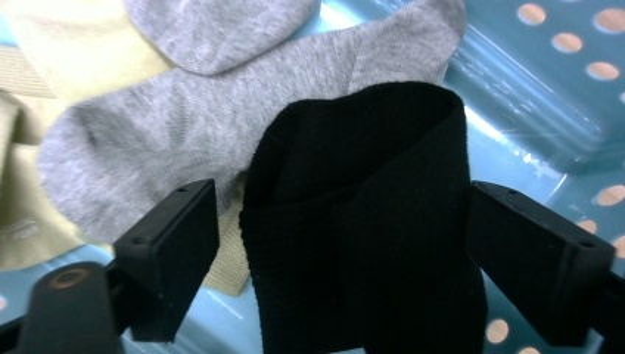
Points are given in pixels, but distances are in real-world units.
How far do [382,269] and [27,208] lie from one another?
14.0cm

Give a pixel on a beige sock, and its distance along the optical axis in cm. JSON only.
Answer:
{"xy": [44, 81], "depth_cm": 12.1}

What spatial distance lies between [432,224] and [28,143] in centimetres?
15.0

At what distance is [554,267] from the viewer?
6.2 centimetres

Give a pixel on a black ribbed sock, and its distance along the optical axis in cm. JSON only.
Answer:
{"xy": [369, 221], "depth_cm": 7.4}

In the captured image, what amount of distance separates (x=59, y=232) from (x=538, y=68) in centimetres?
19.7

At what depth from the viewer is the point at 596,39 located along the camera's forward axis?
9.6 centimetres

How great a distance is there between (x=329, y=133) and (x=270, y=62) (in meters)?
0.042

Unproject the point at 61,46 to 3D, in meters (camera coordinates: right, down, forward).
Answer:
(-0.095, -0.049, 0.121)

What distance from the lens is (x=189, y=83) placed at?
11.2cm

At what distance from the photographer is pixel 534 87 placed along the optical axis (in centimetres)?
12.2

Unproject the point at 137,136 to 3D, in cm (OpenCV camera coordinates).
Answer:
(-5.8, -1.4, 10.7)

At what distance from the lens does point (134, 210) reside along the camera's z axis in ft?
0.327

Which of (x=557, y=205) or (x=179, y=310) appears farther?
(x=557, y=205)

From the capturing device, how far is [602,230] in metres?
0.103

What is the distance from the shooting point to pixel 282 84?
0.116 meters

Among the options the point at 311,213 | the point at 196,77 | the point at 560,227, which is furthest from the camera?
the point at 196,77

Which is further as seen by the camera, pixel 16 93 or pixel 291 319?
pixel 16 93

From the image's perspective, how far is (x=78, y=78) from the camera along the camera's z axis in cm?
12.0
